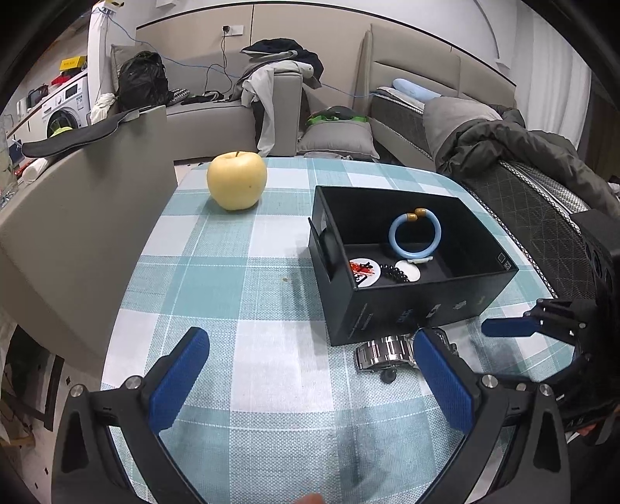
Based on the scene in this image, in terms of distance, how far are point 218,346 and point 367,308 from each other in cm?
11.4

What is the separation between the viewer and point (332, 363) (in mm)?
168

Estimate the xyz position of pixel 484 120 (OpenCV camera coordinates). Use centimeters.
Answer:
(64.7, -53.3, 57.8)

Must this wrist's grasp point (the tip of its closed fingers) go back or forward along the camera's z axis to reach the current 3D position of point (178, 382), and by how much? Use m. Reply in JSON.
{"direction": "back", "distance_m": 0.057}

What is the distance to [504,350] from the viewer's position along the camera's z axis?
6.99 inches

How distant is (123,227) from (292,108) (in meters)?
1.134

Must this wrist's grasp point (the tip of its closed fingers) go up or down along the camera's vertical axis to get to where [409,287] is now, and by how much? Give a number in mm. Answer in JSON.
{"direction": "up", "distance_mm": 21}

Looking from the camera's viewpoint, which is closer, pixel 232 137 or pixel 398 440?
pixel 398 440

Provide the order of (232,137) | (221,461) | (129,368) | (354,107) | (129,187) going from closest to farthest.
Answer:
(221,461), (129,368), (129,187), (232,137), (354,107)

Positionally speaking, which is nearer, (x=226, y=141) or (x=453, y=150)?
(x=453, y=150)

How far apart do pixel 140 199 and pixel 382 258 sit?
1.119 ft

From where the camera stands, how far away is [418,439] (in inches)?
4.94

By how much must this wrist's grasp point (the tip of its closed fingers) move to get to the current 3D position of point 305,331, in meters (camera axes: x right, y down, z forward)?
(-0.003, 0.019, 0.055)

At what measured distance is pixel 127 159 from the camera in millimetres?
229

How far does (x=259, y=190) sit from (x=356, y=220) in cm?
12.3

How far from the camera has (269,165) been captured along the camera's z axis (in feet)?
1.304

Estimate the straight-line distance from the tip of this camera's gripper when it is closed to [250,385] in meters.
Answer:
0.068

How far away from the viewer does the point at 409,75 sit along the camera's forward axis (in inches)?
50.97

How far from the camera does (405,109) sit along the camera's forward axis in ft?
3.403

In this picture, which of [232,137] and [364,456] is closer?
[364,456]

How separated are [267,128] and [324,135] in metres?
0.384

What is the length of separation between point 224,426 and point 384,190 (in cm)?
23.8

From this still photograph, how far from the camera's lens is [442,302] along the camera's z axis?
0.159 meters

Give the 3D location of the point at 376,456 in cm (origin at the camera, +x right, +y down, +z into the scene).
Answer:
(4.5, 13.0, 11.8)

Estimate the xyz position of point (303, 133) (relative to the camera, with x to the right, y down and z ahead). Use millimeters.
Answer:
(-39, -882, 1431)

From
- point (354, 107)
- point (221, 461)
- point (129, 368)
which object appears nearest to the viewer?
point (221, 461)

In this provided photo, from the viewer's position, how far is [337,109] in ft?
4.563
